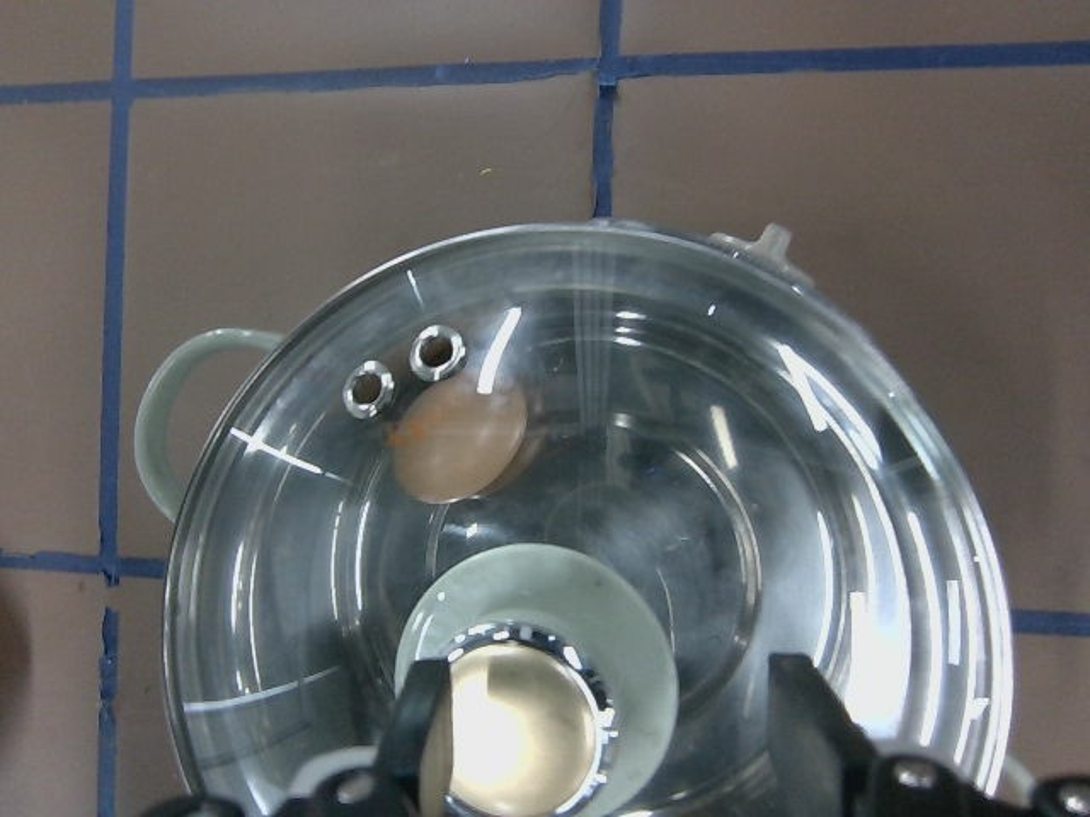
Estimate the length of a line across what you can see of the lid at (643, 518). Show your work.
Physical size: about 23.2 cm
Endpoints: (179, 518), (981, 518)
Apparent size = 981 - 179 = 802 px
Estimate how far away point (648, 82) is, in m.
0.354
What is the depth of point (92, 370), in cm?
39.6
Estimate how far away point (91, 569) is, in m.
0.396
